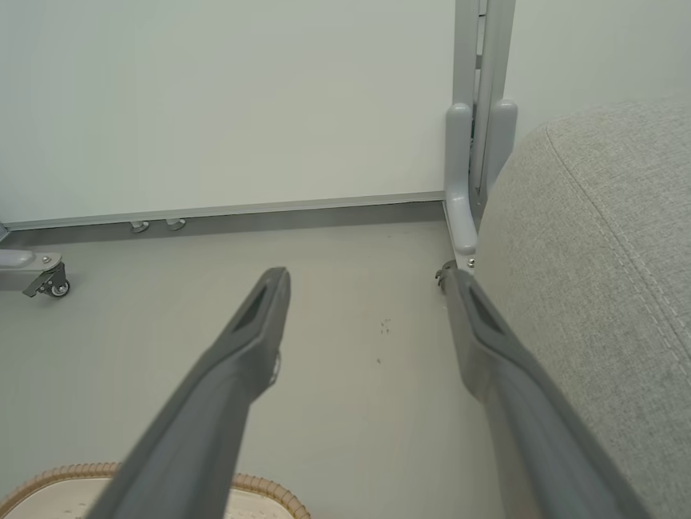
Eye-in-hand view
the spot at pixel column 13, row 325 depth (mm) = 716
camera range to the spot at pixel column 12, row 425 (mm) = 565
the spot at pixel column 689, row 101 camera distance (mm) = 275
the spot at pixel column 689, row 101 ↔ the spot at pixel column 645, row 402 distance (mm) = 243
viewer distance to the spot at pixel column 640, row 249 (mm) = 203
